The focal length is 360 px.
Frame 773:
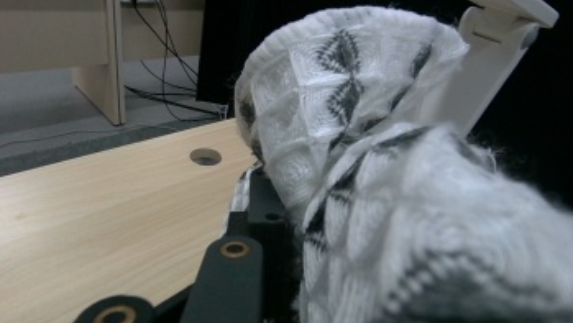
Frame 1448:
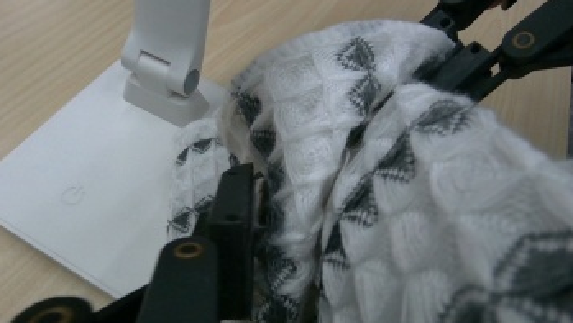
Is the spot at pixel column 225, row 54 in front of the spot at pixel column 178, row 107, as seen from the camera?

no

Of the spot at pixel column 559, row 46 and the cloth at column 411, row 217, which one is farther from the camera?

the spot at pixel column 559, row 46

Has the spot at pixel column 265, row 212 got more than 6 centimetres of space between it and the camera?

yes

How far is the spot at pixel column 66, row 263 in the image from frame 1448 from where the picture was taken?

13.9 centimetres

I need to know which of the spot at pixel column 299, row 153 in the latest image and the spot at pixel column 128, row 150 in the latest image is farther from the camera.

the spot at pixel column 128, row 150 in the latest image

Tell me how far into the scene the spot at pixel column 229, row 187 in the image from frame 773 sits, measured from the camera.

49.0 centimetres

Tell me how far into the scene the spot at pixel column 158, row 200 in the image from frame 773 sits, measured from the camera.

43.7 centimetres

